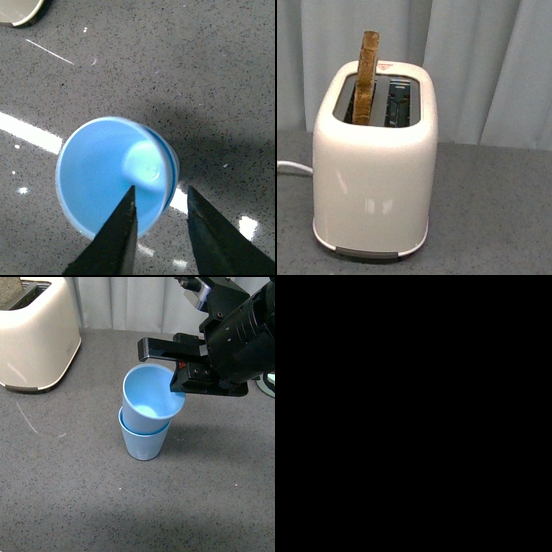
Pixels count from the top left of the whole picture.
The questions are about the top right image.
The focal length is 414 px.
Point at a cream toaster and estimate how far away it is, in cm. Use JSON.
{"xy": [371, 171], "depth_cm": 40.4}
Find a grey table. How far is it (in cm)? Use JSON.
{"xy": [517, 242], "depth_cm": 51.9}
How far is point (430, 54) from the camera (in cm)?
63.1
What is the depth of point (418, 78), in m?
0.515
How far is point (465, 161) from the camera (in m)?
0.675
